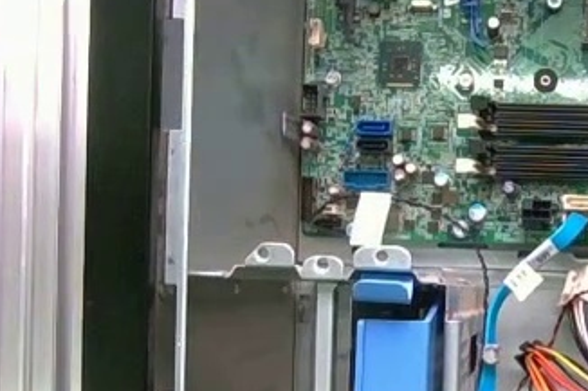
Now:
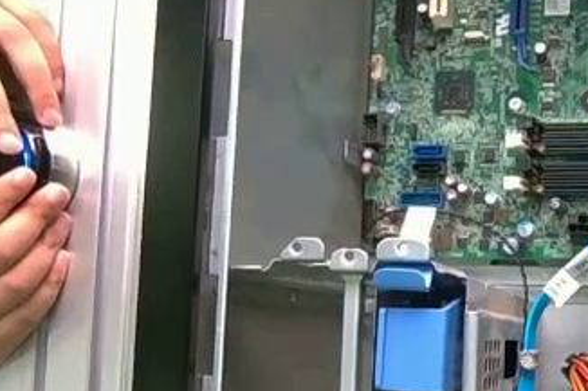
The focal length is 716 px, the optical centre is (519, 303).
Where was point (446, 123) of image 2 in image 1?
[391, 97]
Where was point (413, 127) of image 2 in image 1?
[356, 99]
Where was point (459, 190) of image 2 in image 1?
[407, 170]
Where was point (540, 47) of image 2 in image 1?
[493, 22]
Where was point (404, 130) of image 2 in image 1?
[346, 103]
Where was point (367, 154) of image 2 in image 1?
[306, 128]
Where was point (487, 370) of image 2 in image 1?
[462, 375]
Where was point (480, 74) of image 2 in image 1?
[428, 46]
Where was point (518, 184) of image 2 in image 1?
[471, 167]
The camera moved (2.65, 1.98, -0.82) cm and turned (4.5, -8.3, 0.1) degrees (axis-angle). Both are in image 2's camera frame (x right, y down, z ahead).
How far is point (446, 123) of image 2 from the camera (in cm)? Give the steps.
Match in image 1: (391, 97)
Lens distortion: small
With the camera's turn undone = (391, 97) rotated by (-4.5, 8.3, -0.1) degrees = (497, 159)
Shift in x = 497 - 446 = 51 px
Pixels from centre = 497 - 519 = -22 px
Depth = (focal length * move right - pixels from centre * move ahead) / shift = (716 * 2.65 - (-22) * (-0.82)) / 51 = (1897.4 - 18.04) / 51 = 1879.36 / 51 = 36.9 cm
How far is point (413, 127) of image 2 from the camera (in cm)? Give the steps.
Match in image 1: (356, 99)
Lens distortion: small
With the camera's turn undone = (356, 99) rotated by (-4.5, 8.3, -0.1) degrees = (464, 163)
Shift in x = 464 - 413 = 51 px
Pixels from centre = 464 - 519 = -55 px
Depth = (focal length * move right - pixels from centre * move ahead) / shift = (716 * 2.65 - (-55) * (-0.82)) / 51 = (1897.4 - 45.1) / 51 = 1852.3 / 51 = 36.3 cm
